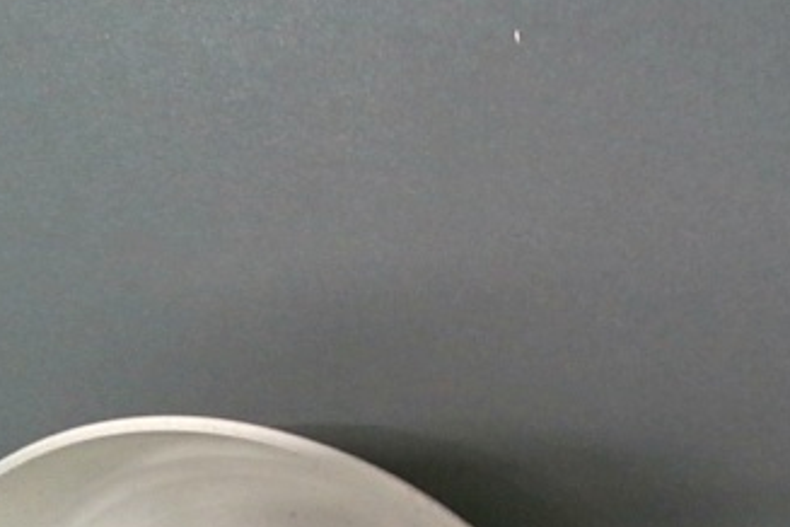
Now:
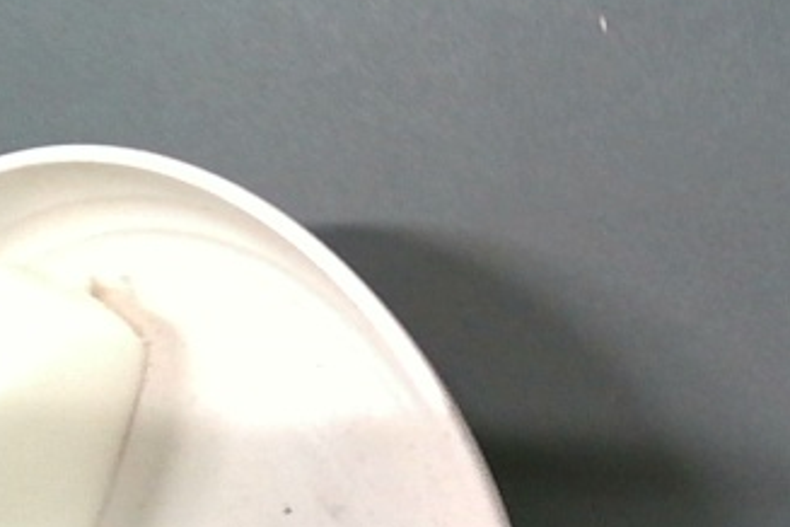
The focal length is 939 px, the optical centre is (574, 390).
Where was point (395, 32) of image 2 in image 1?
[301, 54]
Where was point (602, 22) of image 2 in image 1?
[516, 35]
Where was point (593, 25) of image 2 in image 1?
[506, 37]
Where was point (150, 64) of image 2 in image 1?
[39, 98]
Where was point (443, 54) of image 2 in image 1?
[354, 74]
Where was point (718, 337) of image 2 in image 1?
[655, 340]
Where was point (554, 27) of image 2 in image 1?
[467, 42]
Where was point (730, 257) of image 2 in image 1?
[661, 261]
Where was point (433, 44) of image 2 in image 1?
[343, 64]
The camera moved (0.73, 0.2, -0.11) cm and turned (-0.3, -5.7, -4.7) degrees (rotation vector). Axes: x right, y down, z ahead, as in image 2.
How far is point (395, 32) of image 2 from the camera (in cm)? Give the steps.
In image 1: (301, 54)
Lens distortion: small
Corrected for the turn = (301, 54) rotated by (0.3, 5.7, 4.7) degrees = (427, 39)
Disparity in x = 427 − 395 = 32 px
Pixels from centre = 427 − 574 = -147 px
Depth = (focal length × move right − pixels from centre × move ahead) ÷ disparity = (939 × 0.73 − (-147) × (-0.11)) ÷ 32 = (685.47 − 16.17) ÷ 32 = 669.3 ÷ 32 = 20.9 cm
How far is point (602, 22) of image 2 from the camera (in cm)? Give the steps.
In image 1: (516, 35)
Lens distortion: small
Corrected for the turn = (516, 35) rotated by (0.3, 5.7, 4.7) degrees = (639, 30)
Disparity in x = 639 − 602 = 37 px
Pixels from centre = 639 − 574 = 65 px
Depth = (focal length × move right − pixels from centre × move ahead) ÷ disparity = (939 × 0.73 − 65 × (-0.11)) ÷ 37 = (685.47 − (-7.15)) ÷ 37 = 692.62 ÷ 37 = 18.7 cm
